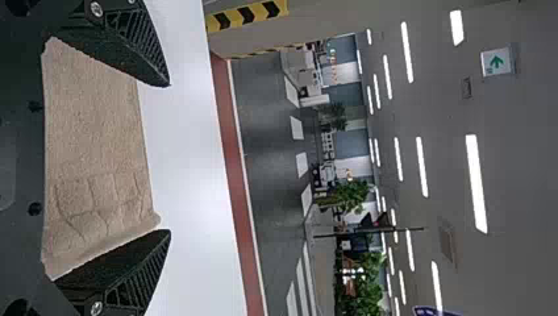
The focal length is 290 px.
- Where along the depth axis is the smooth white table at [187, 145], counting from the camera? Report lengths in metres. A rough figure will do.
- ~0.45m
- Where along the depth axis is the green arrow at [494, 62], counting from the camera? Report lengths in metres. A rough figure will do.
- ~2.60m
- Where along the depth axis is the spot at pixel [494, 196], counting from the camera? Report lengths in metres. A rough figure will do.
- ~3.30m
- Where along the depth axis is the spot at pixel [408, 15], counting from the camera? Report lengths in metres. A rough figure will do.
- ~2.44m
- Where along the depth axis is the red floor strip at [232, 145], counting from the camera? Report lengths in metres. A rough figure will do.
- ~3.02m
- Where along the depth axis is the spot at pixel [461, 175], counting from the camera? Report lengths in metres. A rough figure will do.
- ~4.18m
